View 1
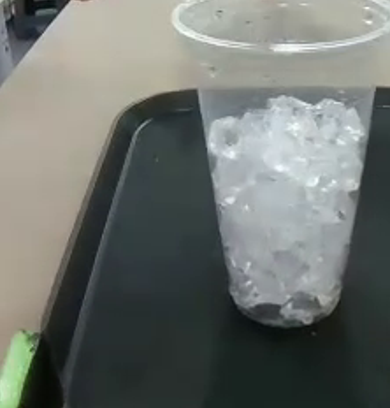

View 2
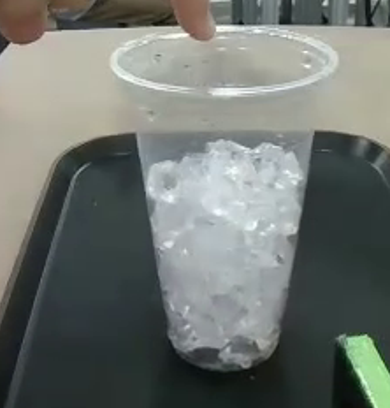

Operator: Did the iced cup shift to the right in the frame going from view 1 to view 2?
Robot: no
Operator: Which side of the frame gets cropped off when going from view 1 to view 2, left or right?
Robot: left
